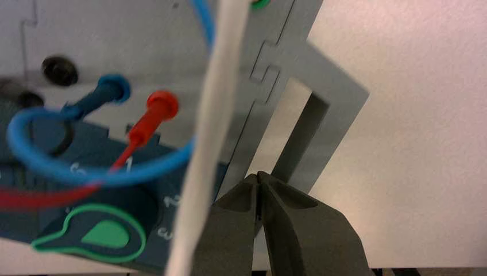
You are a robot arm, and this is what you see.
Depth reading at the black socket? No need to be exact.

Approximately 0.12 meters

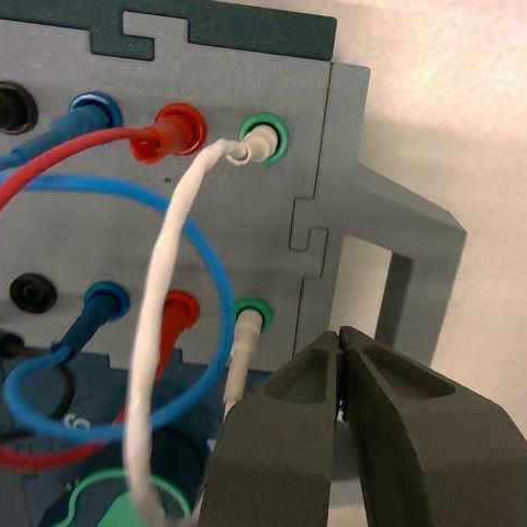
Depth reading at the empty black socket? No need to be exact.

Approximately 0.16 meters

